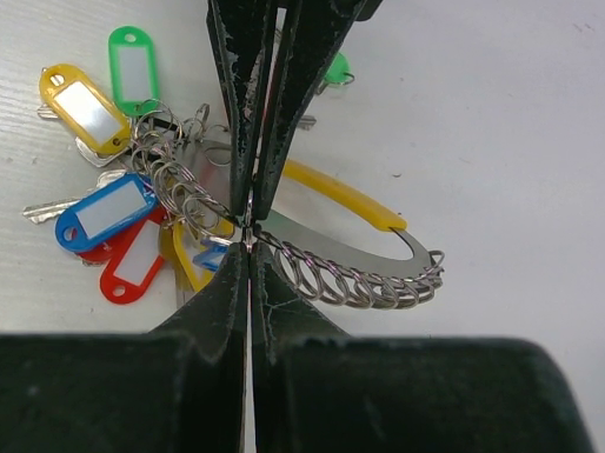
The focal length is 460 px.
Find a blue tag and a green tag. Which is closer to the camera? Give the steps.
Blue tag: pixel (106, 211), depth ≈ 20.7 cm
Green tag: pixel (131, 65), depth ≈ 23.0 cm
Compare the depths: 20.7 < 23.0
Closer to the camera: blue tag
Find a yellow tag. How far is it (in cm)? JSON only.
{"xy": [82, 110], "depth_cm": 21.5}
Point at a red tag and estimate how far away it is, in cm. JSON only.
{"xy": [131, 262], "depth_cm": 21.5}
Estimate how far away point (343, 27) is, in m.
0.12
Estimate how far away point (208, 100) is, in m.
0.24
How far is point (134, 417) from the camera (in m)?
0.03
